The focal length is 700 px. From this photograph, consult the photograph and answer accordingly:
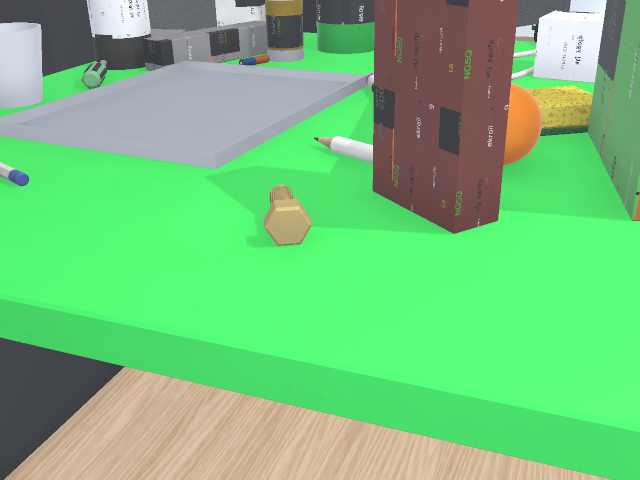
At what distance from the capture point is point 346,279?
0.385 meters

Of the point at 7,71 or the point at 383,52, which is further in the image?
the point at 7,71

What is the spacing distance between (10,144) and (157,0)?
3400 millimetres

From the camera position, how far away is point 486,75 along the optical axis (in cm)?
40.1

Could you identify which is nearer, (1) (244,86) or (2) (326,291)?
(2) (326,291)

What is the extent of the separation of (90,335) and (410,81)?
9.45 inches

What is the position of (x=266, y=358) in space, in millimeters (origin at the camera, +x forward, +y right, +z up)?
(326, -25, -55)

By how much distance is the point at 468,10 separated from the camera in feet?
1.240

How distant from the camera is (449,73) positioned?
403 mm

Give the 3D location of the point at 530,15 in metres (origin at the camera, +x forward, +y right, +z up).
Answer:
(5.420, 1.625, 1.733)

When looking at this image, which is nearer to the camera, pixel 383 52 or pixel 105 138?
pixel 383 52

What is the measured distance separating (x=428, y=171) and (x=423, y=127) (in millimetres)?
28

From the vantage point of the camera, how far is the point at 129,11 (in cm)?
89.5

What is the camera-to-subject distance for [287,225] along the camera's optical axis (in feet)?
1.374

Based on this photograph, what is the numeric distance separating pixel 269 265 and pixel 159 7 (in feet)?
12.126

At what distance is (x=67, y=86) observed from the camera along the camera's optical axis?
837 mm

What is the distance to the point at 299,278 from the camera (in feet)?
1.270
